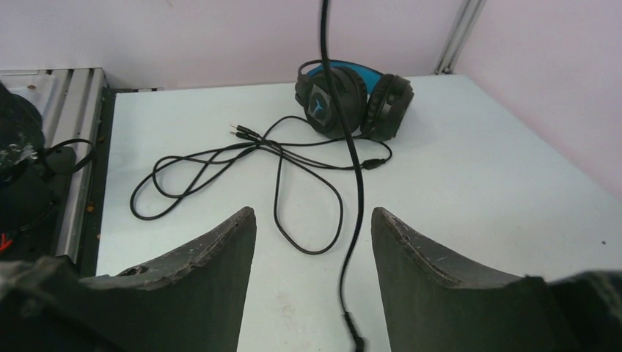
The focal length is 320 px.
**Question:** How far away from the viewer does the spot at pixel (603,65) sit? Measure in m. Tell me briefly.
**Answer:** The z-distance from the camera to the spot at pixel (603,65) is 0.483 metres.

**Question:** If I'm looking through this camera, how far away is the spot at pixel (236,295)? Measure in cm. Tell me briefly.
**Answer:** The z-distance from the camera to the spot at pixel (236,295) is 11.4 centimetres.

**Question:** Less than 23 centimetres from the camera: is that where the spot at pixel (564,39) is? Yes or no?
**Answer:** no

